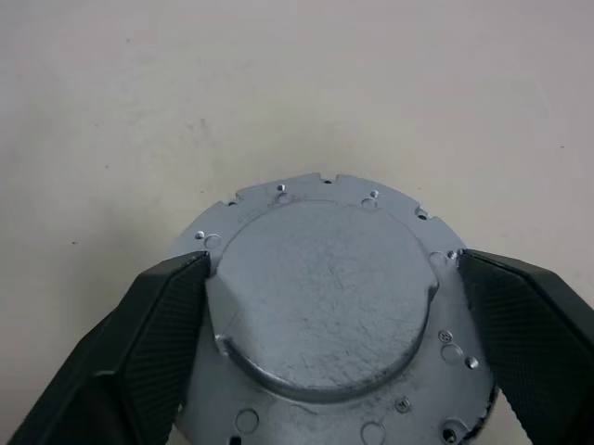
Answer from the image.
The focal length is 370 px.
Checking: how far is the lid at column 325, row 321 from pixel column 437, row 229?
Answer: 1.7 inches.
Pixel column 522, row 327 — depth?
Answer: 2.8 inches.
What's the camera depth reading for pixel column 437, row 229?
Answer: 4.1 inches.
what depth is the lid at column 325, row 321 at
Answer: 3.3 inches.
